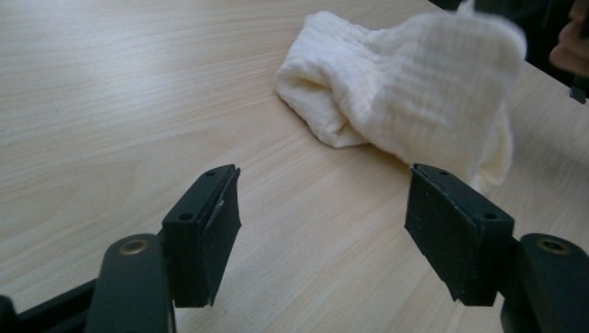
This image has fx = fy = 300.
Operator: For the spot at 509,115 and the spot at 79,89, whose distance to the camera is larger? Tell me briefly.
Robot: The spot at 509,115.
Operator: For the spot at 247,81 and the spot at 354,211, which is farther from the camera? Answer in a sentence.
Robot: That would be the spot at 247,81.
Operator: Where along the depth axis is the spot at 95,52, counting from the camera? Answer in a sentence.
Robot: It's about 21.0 cm away.
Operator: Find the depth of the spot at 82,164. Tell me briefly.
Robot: Roughly 15.6 cm.
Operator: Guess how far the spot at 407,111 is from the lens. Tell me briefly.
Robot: 18.5 cm, roughly.
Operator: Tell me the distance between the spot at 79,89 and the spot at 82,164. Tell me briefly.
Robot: Straight line: 6.0 cm.
